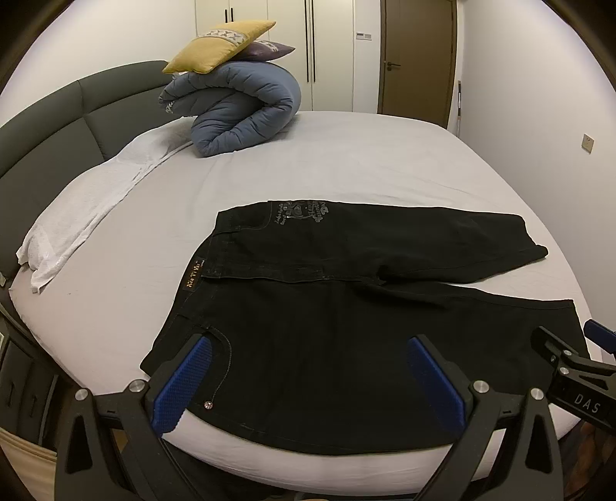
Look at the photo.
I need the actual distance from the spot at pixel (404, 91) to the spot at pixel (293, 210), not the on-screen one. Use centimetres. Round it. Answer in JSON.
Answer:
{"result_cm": 275}
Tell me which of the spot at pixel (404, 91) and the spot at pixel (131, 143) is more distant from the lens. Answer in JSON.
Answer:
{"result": "spot at pixel (404, 91)"}
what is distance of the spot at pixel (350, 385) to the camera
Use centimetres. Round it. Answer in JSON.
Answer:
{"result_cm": 24}
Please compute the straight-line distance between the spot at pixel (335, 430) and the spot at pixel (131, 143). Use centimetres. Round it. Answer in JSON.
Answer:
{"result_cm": 144}
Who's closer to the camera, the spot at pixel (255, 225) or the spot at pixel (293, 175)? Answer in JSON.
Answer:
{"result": "spot at pixel (255, 225)"}
